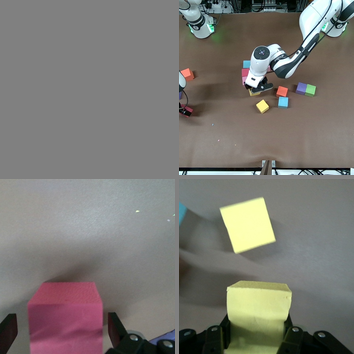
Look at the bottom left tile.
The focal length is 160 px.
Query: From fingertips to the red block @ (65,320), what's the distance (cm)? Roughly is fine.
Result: 4 cm.
